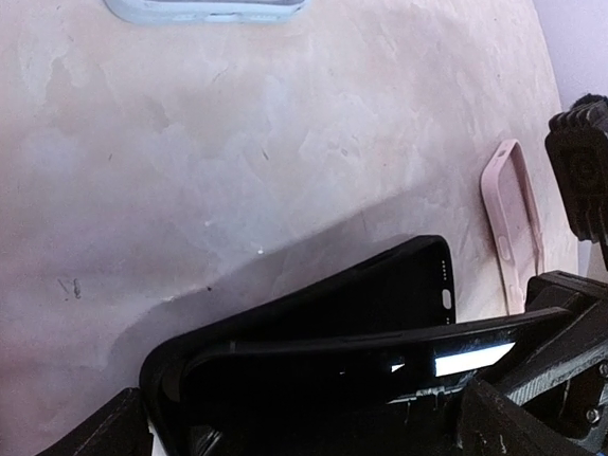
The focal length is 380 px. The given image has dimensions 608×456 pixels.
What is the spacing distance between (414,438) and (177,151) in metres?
0.122

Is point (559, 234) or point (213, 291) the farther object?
point (559, 234)

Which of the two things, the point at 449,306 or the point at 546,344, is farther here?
the point at 449,306

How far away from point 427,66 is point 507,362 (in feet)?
0.518

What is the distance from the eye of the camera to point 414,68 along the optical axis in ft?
0.593

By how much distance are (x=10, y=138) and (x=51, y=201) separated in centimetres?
2.1

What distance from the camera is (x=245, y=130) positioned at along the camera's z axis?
12.0 cm

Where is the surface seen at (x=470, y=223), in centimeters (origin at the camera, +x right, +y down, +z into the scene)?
(10.2, -0.2, 21.5)

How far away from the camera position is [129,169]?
97 mm

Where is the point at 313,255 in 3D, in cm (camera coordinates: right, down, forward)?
(0.3, 1.0, 13.8)

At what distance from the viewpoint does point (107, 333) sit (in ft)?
0.305

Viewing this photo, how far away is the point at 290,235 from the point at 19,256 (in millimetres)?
88

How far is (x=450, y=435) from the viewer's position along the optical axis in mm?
111

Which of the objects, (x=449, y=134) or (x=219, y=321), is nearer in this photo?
(x=219, y=321)

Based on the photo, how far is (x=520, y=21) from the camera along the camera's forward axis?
12.54 inches

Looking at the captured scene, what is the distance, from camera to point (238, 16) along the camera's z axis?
112 millimetres

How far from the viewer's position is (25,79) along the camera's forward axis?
0.077 meters

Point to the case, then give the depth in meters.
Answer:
(415,277), 0.174 meters

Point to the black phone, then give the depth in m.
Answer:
(383,359), 0.106 m
